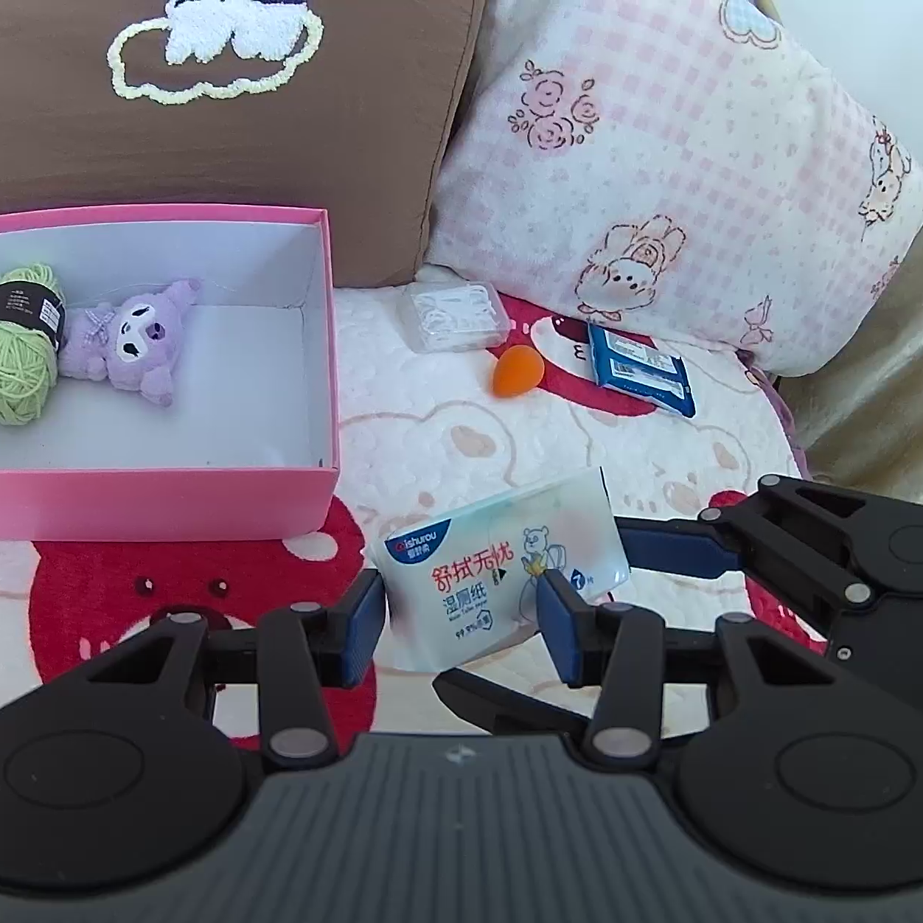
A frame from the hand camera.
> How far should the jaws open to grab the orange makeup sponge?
1.8 in
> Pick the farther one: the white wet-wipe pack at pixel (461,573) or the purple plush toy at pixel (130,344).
the purple plush toy
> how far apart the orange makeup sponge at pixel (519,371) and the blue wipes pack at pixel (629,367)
5.2 in
